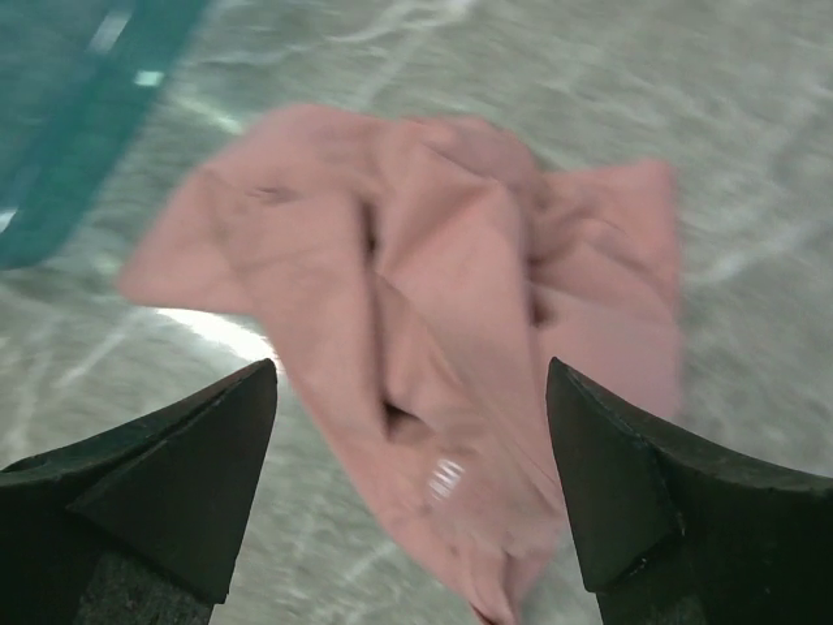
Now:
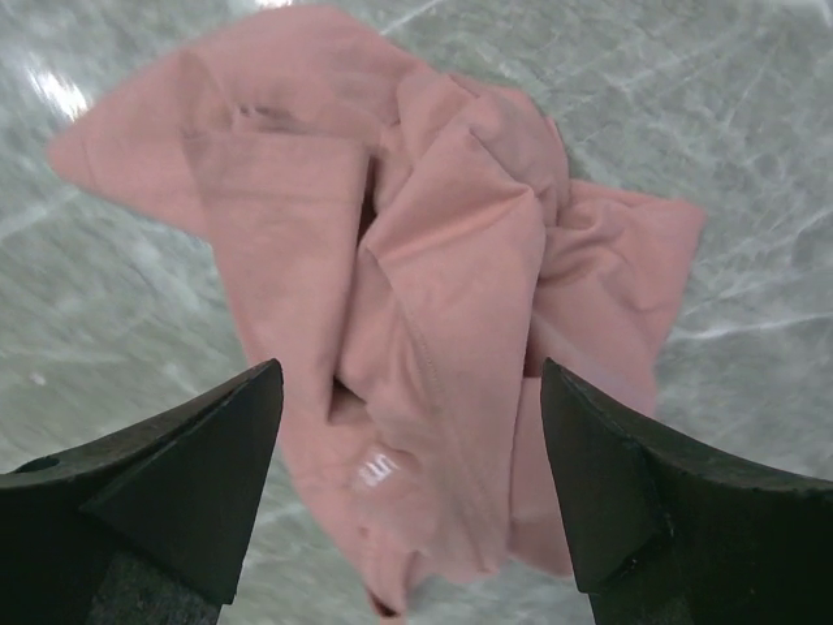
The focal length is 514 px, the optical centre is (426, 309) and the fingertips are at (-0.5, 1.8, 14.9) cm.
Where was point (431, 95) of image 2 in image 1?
[394, 137]
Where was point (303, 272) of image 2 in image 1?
[331, 311]
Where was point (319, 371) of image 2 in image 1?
[366, 397]
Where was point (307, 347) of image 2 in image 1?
[351, 377]
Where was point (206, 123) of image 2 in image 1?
[227, 216]
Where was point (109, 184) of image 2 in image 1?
[165, 293]
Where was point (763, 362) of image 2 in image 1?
[786, 282]
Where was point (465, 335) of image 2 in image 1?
[473, 310]
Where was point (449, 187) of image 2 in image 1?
[426, 197]
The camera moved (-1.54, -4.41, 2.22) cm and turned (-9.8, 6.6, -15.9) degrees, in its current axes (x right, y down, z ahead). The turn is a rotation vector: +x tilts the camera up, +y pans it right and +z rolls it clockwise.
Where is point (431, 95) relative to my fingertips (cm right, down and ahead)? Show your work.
Same point in image 1: (394, 137)
Lens distortion: small
Without the rotation = (394, 137) rotated by (9.8, -6.6, 15.9) degrees = (395, 20)
Parallax in y = 20 - 95 = -75 px
Pixels from centre = 20 - 309 = -289 px
Depth = (focal length * move down - pixels from centre * move ahead) / parallax = (514 * (-4.41) - (-289) * 2.22) / (-75) = (-2266.74 - (-641.58)) / (-75) = -1625.16 / (-75) = 21.7 cm
Right of the camera = (x - centre x) * depth / focal length = (431 - 426) * 21.7 / 514 = 0.2 cm
Down from the camera = (y - centre y) * depth / focal length = (95 - 309) * 21.7 / 514 = -9.0 cm
From the fingertips = (right, down, depth) - fingertips = (0.2, -9.0, 21.7) - (-0.5, 1.8, 14.9) = (0.7, -10.8, 6.8) cm
Between the fingers? no
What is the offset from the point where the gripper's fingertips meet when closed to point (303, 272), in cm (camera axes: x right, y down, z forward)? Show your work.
Same point in image 1: (331, 311)
Lens distortion: small
Without the rotation = (331, 311) rotated by (9.8, -6.6, 15.9) degrees = (282, 186)
Parallax in y = 186 - 272 = -86 px
Pixels from centre = 186 - 309 = -123 px
Depth = (focal length * move down - pixels from centre * move ahead) / parallax = (514 * (-4.41) - (-123) * 2.22) / (-86) = (-2266.74 - (-273.06)) / (-86) = -1993.68 / (-86) = 23.2 cm
Right of the camera = (x - centre x) * depth / focal length = (303 - 426) * 23.2 / 514 = -5.6 cm
Down from the camera = (y - centre y) * depth / focal length = (272 - 309) * 23.2 / 514 = -1.7 cm
From the fingertips = (right, down, depth) - fingertips = (-5.6, -1.7, 23.2) - (-0.5, 1.8, 14.9) = (-5.1, -3.5, 8.3) cm
Between the fingers? no
